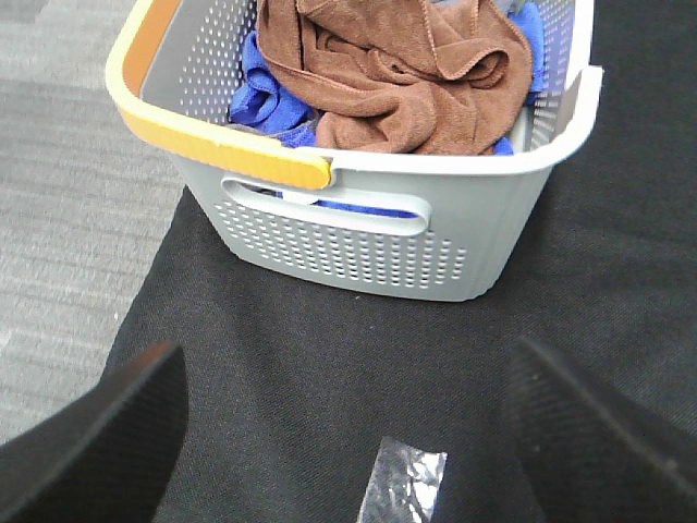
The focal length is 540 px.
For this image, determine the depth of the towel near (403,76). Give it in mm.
413 mm
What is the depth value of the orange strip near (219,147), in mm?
270 mm
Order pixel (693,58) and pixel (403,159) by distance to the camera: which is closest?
pixel (403,159)
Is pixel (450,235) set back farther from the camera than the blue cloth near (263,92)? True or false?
false
